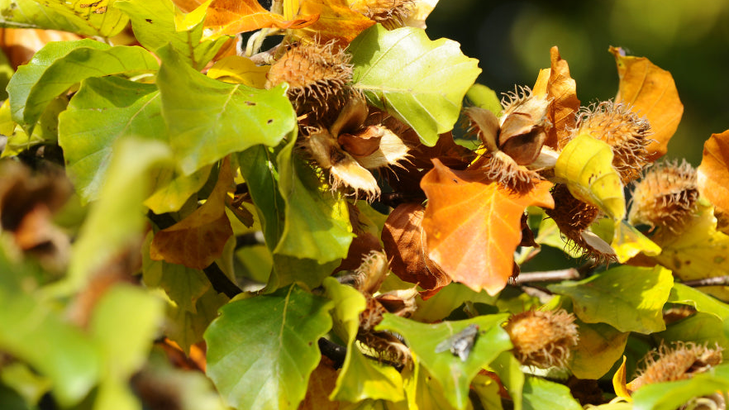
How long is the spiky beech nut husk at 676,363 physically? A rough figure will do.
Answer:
26 mm
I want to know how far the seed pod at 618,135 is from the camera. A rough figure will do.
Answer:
317 mm
